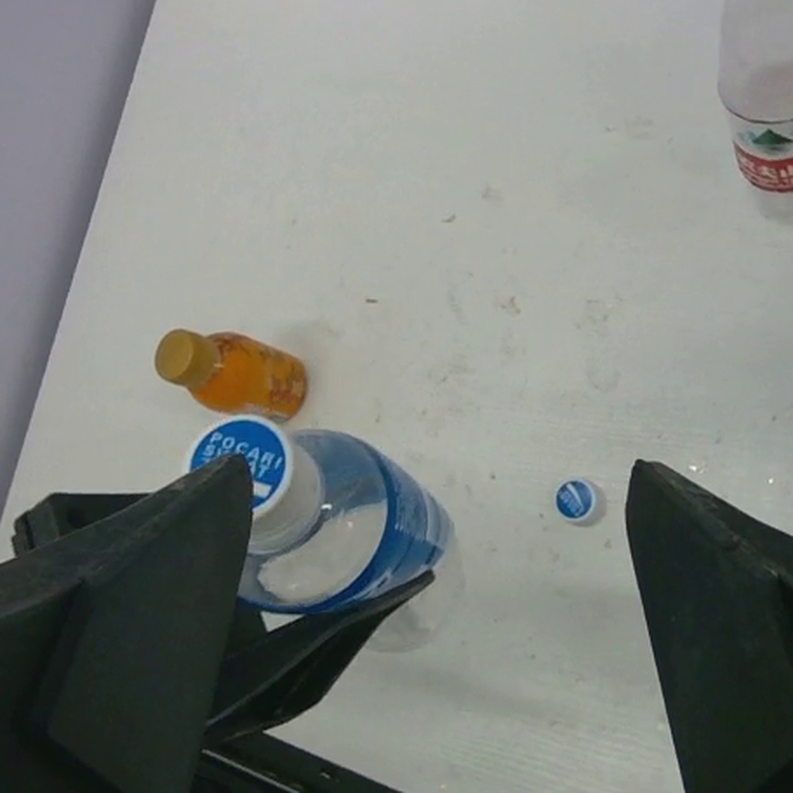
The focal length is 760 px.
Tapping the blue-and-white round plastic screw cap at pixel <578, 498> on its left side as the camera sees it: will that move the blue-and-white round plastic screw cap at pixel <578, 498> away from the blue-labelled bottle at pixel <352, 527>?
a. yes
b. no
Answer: a
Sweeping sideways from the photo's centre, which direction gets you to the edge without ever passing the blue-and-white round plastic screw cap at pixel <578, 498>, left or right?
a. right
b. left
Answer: b
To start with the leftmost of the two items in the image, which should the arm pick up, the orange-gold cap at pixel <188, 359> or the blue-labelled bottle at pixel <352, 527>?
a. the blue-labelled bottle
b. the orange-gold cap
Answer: b
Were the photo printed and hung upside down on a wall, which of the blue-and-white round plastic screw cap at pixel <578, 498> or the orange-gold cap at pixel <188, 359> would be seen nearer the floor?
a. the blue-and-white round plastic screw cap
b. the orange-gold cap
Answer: b
